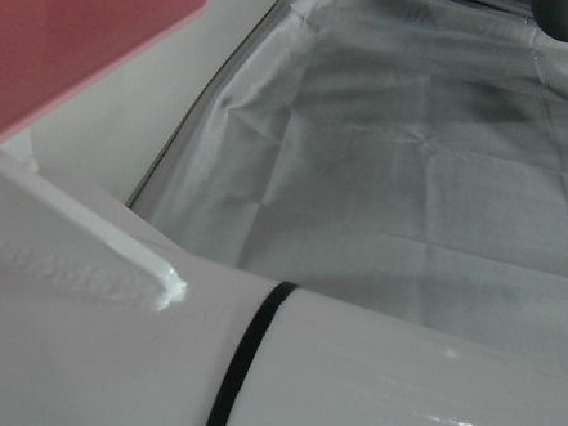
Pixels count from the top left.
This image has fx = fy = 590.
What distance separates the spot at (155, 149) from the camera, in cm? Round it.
62 centimetres

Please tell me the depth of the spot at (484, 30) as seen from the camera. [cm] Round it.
116 centimetres

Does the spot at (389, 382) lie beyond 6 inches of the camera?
Yes

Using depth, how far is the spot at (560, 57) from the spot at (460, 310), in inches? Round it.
29 inches

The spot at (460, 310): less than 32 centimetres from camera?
No

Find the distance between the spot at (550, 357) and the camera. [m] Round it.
0.57 metres

